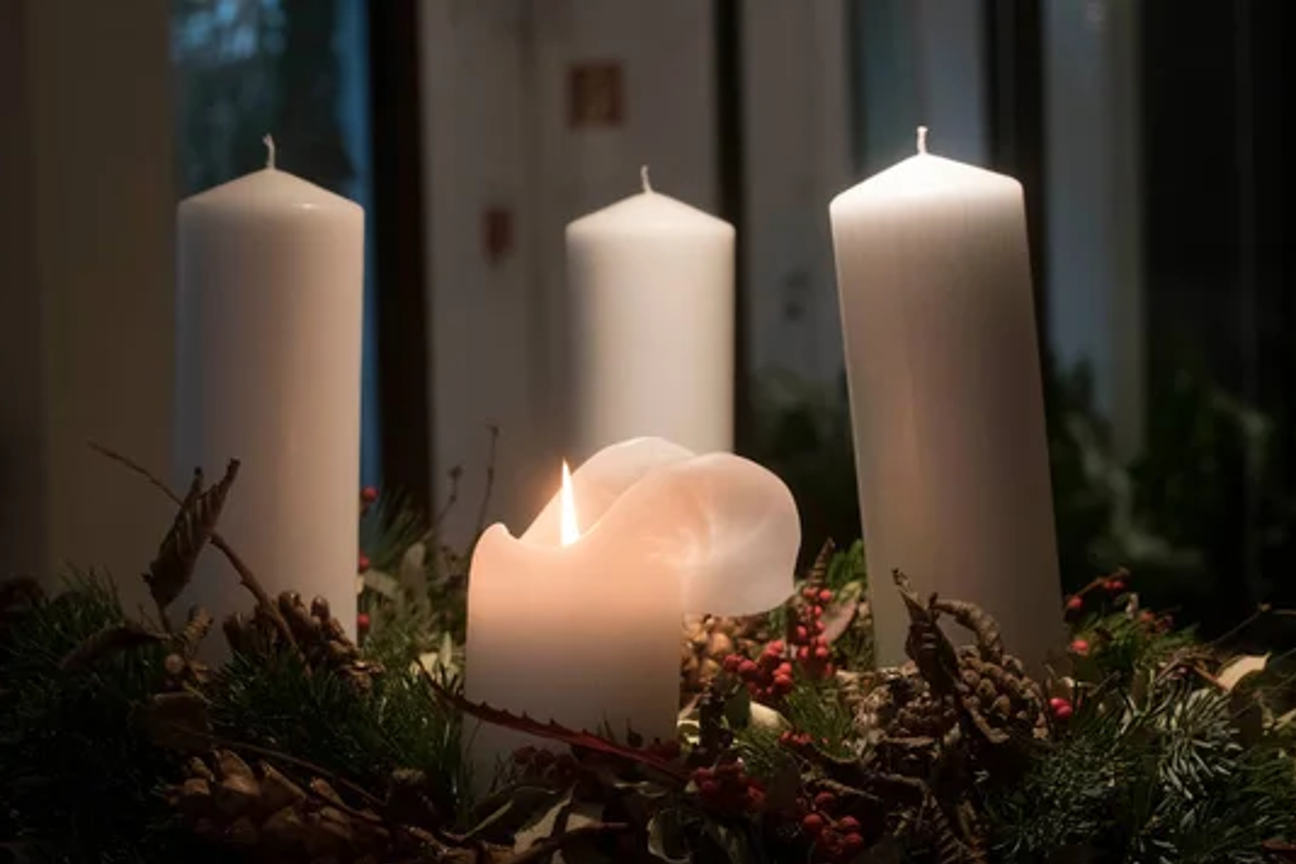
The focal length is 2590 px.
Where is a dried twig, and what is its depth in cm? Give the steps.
Position in the image: (554, 731)
Opposite edges: (425, 680), (688, 775)
Apparent size = sqrt((688 - 425)**2 + (775 - 680)**2) = 280 px
True size ~ 9.2 cm
Depth = focal length * true size / apparent size = 2590 * 9.2 / 280 = 85.1 cm
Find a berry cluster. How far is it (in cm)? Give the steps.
Position in the image: (811, 632)
Opposite edges: (809, 583), (816, 678)
Apparent size = sqrt((816 - 809)**2 + (678 - 583)**2) = 95 px
True size ~ 3.8 cm
Depth = focal length * true size / apparent size = 2590 * 3.8 / 95 = 103.6 cm
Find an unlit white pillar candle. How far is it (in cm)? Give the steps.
Position in the image: (947, 396)
Opposite edges: (923, 129), (1015, 654)
Apparent size = sqrt((1015 - 923)**2 + (654 - 129)**2) = 533 px
True size ~ 20.1 cm
Depth = focal length * true size / apparent size = 2590 * 20.1 / 533 = 97.7 cm
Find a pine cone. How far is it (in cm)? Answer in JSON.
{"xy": [282, 823], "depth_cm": 82.3}
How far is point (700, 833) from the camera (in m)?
0.841
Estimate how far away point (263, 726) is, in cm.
89.8
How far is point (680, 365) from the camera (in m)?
1.140
